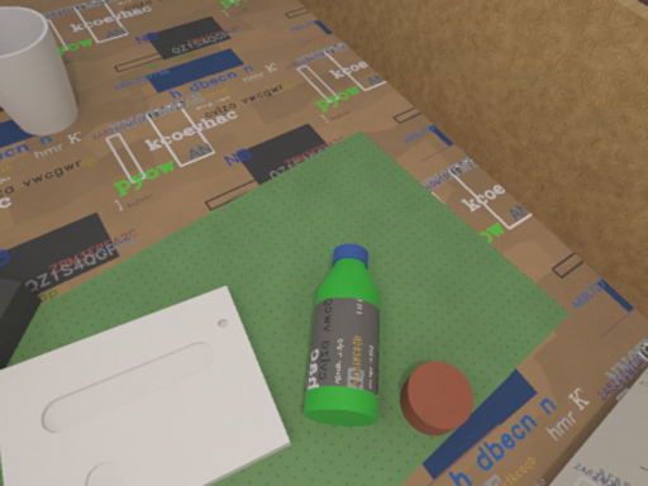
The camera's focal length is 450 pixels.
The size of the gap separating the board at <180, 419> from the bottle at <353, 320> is 1.6cm.
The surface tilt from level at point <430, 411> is 0 degrees.
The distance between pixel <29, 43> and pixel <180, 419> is 40.2cm.
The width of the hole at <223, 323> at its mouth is 0.8cm.
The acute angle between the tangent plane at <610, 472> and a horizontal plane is 46 degrees.
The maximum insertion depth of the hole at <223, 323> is 0.5cm.
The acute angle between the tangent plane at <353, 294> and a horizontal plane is 5 degrees.
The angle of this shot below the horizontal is 57 degrees.
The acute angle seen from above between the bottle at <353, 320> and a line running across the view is 85 degrees.
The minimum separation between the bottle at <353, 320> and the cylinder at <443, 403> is 2.1cm.
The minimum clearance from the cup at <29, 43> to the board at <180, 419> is 24.5cm.
